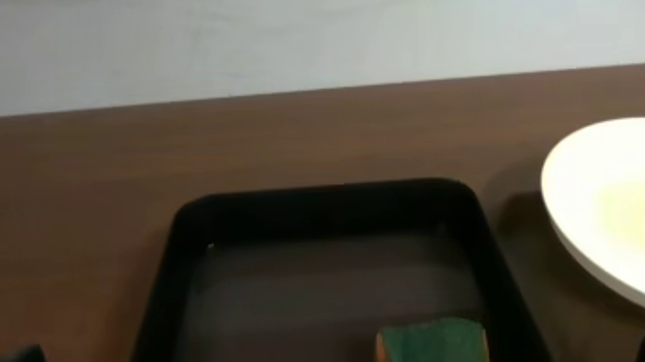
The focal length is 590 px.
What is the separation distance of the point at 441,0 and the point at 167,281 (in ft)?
1.351

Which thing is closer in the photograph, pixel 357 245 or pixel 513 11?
pixel 357 245

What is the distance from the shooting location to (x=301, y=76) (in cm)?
62.3

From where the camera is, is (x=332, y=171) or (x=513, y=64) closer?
(x=332, y=171)

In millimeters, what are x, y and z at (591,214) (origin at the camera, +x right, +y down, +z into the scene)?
(176, 22, 378)

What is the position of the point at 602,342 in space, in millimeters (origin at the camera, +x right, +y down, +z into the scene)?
(149, 86, 307)

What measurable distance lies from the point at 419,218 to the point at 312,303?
0.095m

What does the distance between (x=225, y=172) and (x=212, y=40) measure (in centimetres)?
17.7

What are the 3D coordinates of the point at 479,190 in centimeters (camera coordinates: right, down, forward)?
(11.9, 0.7, 44.1)

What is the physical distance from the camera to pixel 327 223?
389 millimetres

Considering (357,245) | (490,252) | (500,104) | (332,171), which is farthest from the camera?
(500,104)

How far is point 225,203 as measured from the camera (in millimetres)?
380

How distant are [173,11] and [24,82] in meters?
0.171

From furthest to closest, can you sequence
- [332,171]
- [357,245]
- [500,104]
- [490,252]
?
[500,104] → [332,171] → [357,245] → [490,252]

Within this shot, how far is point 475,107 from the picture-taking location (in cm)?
56.4

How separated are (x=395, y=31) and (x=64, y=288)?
0.397 m

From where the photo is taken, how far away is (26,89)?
0.610 metres

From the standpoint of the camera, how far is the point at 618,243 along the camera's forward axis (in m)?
0.359

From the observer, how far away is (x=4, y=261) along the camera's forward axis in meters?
0.407

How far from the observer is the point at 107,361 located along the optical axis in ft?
1.062

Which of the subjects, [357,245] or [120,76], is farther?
[120,76]

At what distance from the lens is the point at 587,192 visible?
1.282 feet

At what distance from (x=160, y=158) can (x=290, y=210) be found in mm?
183
